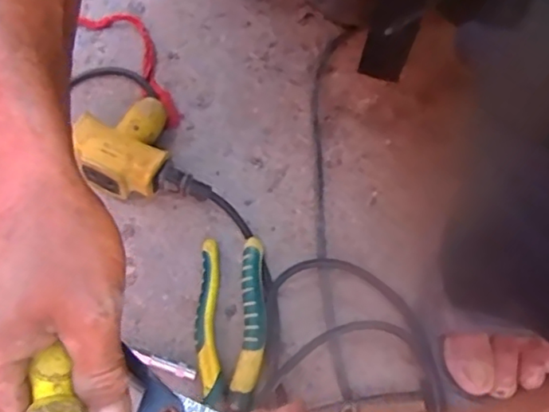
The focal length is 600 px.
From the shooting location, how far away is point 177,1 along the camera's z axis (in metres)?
0.614

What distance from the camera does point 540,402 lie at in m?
0.269

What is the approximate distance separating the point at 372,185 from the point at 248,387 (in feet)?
0.689

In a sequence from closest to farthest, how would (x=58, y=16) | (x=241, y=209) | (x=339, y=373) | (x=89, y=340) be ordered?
(x=89, y=340), (x=58, y=16), (x=339, y=373), (x=241, y=209)

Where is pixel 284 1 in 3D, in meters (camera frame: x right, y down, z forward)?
(0.009, -0.209, 0.635)

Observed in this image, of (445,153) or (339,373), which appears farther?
(445,153)

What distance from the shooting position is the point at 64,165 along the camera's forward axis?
238 mm

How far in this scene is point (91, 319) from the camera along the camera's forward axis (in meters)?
0.233

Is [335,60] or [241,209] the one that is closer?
[241,209]

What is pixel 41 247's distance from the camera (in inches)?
8.86

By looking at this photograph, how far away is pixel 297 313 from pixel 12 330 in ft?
0.945

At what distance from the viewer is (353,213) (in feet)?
1.726

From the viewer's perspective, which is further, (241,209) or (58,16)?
(241,209)

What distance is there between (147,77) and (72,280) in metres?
0.370

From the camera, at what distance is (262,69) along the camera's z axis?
0.589 meters

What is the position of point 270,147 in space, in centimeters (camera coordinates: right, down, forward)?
(-0.5, -5.2, 54.9)

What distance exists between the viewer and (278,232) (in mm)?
513

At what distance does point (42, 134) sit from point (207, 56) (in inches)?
14.89

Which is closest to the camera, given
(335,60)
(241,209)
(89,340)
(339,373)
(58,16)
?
(89,340)

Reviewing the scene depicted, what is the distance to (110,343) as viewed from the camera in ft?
0.792

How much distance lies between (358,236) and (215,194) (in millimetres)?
125

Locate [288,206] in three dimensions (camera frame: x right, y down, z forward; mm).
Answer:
(11, 1, 524)
